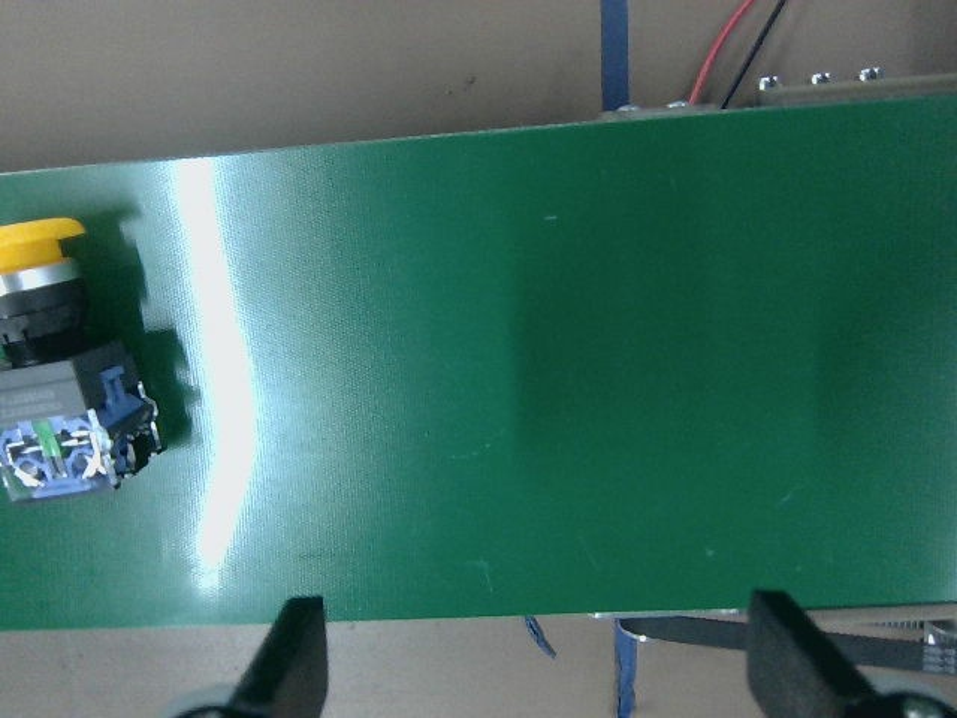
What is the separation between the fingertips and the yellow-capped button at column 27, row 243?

The gap is 170 mm.

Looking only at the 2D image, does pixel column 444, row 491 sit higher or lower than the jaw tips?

Pixel column 444, row 491 is higher in the 2D image.

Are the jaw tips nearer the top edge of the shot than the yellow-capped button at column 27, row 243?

No.

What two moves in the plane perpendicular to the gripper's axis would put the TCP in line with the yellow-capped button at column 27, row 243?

The gripper should go 139 mm left and 88 mm up.

